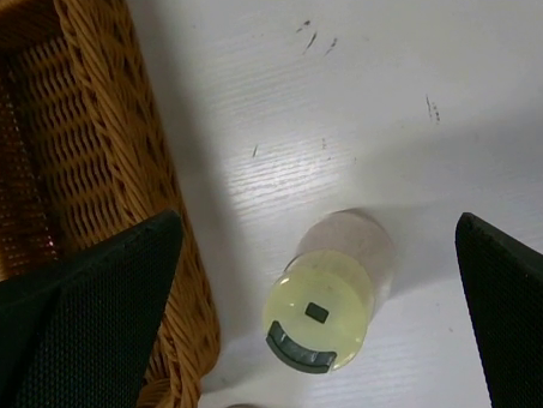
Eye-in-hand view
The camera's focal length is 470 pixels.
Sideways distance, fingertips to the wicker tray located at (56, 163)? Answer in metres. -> 0.190m left.
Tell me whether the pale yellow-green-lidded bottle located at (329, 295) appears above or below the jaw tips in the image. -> Below.
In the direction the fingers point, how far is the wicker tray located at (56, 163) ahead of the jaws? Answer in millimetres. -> 126mm.
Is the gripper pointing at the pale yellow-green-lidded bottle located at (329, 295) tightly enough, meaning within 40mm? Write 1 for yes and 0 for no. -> 0
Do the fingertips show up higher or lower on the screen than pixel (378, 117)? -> Lower.
